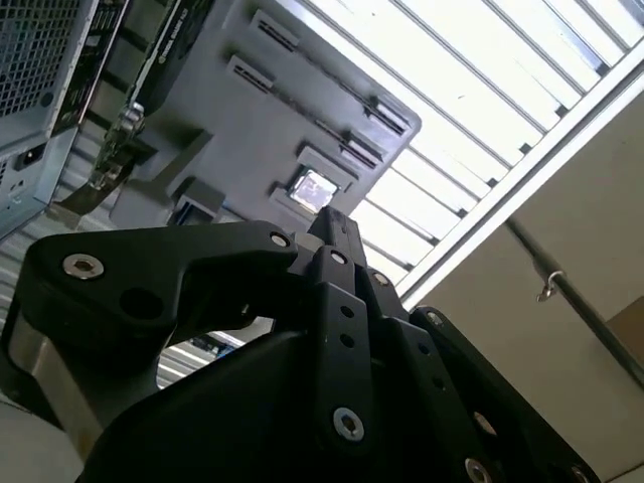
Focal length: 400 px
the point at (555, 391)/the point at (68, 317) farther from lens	The point at (555, 391).
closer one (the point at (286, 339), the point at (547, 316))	The point at (286, 339).
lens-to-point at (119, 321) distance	6 cm.
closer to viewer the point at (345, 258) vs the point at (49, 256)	The point at (49, 256).
